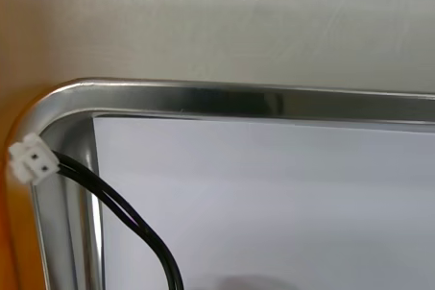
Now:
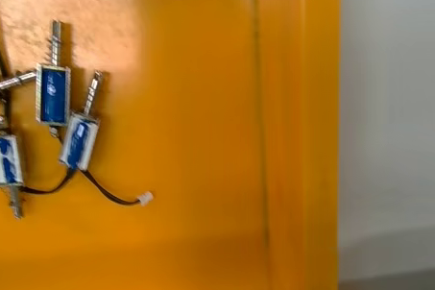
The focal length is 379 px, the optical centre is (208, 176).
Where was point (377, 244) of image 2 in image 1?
[146, 21]
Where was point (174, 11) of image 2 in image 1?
out of view
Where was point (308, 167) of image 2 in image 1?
out of view
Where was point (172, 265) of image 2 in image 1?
out of view
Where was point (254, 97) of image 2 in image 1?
out of view
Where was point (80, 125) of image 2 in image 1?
out of view
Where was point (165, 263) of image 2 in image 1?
out of view
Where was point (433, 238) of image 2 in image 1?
[242, 29]
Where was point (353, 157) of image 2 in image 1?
out of view
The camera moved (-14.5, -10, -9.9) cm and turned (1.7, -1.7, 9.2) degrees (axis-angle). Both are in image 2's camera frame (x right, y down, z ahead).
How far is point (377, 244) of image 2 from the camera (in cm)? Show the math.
Same point in image 1: (146, 21)
Lens distortion: small
With the camera's turn undone = (146, 21) rotated by (-1.7, 1.7, -9.2) degrees = (135, 45)
Disparity in x = 135 - 377 = -242 px
Pixels from centre = 135 - 208 = -73 px
Depth = (focal length · move right - pixels from centre · move ahead) / disparity = (379 · (-14.5) - (-73) · (-9.9)) / (-242) = (-5495.5 - 722.7) / (-242) = -6218.2 / (-242) = 25.7 cm
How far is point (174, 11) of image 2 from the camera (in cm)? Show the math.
Same point in image 1: out of view, so can't triangulate
Depth ≈ 19.8 cm
